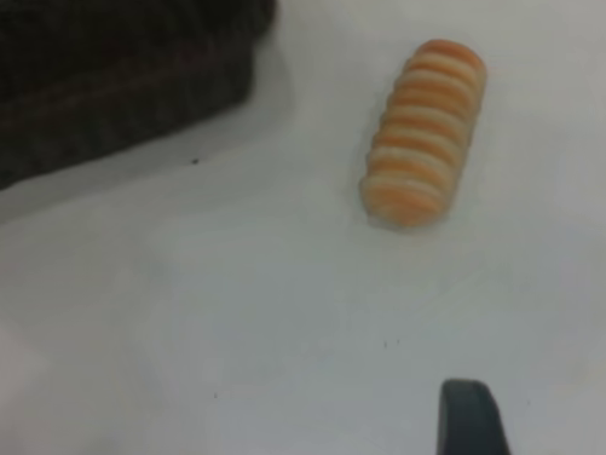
Operator: What is the depth value of the bread at (425, 133)?
Robot: Around 486 mm
Operator: What distance is point (494, 303) from the camera at?
Robot: Around 477 mm
Operator: Find the distance between point (567, 19) and the camera.
Robot: Around 579 mm
Operator: Report the depth value at point (455, 243).
Robot: Around 498 mm
Operator: Now determine: point (512, 422) or point (359, 110), which is farther from the camera?
Robot: Point (359, 110)
Operator: Guess how far point (590, 62) is from the lens.
Robot: Around 560 mm
